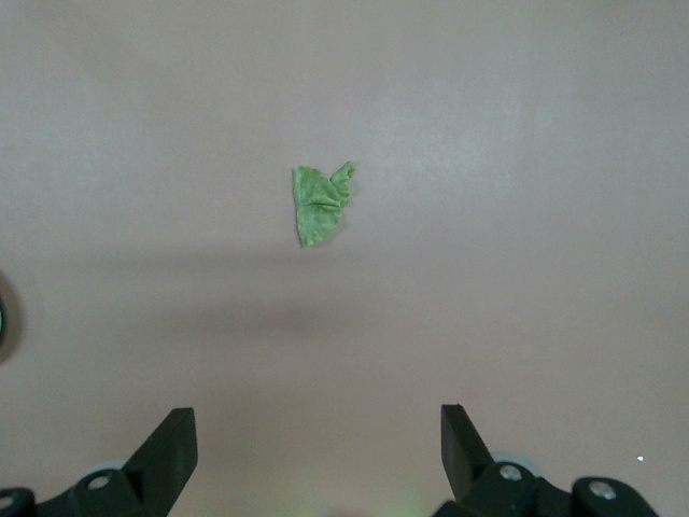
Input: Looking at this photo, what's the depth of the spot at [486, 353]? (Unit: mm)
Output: ~645 mm.
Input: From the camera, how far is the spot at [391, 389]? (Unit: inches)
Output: ~26.0 in.
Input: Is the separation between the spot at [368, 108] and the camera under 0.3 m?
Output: No.
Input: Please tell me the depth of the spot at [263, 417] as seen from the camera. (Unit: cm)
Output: ~67.6 cm.
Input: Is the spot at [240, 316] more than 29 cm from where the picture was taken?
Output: Yes.
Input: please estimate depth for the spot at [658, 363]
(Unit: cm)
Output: ~63.8 cm.
